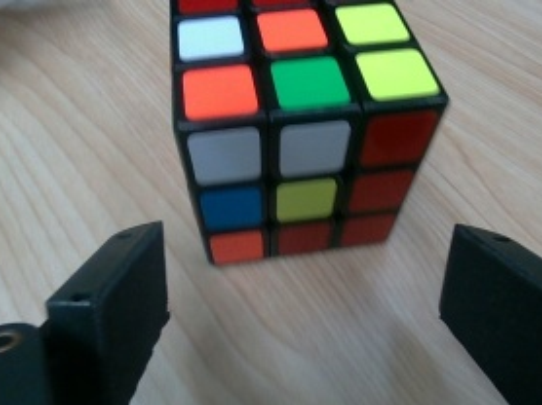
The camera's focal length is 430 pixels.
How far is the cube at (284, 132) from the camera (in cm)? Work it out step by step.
Real size ≈ 5.4 cm
Edge pixels: (174, 132), (435, 132)
Apparent size = 435 - 174 = 261 px
Depth = focal length × real size / apparent size = 430 × 5.4 / 261 = 8.9 cm
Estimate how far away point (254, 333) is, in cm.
11.7
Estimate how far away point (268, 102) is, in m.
0.083
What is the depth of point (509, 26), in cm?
19.1
